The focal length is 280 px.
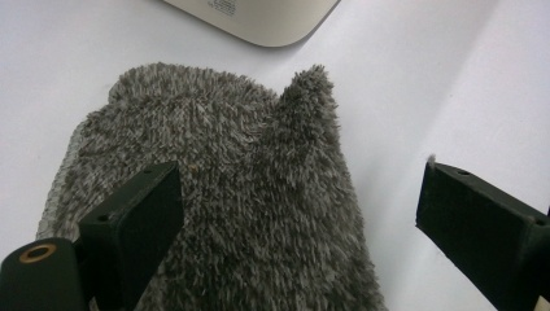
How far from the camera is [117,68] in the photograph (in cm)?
18.6

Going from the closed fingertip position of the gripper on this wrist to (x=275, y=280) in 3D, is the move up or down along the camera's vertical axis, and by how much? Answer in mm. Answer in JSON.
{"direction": "down", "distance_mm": 38}

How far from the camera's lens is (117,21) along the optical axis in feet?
0.66

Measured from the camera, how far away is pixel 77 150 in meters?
0.12

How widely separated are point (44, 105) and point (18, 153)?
3.3 cm

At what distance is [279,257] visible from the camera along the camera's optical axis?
0.346ft

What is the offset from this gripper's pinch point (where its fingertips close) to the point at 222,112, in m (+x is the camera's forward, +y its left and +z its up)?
(0.020, 0.035, 0.028)

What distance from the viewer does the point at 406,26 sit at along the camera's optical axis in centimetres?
19.5

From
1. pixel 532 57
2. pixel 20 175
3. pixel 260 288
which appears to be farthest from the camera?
pixel 532 57

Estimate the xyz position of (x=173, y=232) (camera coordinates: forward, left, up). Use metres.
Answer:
(0.096, 0.035, -0.026)

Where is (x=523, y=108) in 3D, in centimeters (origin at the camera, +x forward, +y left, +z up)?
(17.0, -15.1, 2.9)

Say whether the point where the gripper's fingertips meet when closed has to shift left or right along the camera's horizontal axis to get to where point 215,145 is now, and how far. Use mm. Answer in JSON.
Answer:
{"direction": "left", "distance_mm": 36}

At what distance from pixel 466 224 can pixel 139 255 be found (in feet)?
0.28

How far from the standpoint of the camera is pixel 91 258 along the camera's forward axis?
0.06m

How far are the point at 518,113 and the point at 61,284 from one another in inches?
8.85

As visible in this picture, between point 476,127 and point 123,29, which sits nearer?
point 476,127

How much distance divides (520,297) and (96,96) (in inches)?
8.50

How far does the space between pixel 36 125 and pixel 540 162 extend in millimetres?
296

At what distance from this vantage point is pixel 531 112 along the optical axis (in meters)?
0.17

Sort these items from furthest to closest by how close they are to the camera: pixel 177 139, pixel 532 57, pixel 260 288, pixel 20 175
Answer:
1. pixel 532 57
2. pixel 20 175
3. pixel 177 139
4. pixel 260 288

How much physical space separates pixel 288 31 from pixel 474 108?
0.12 m

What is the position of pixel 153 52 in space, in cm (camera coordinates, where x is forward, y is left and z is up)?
(19.0, 8.3, 7.0)

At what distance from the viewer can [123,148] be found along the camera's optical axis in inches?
4.80

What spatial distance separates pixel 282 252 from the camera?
106 millimetres

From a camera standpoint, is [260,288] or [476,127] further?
[476,127]

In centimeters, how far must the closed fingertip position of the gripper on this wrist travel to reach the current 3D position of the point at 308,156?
0.8
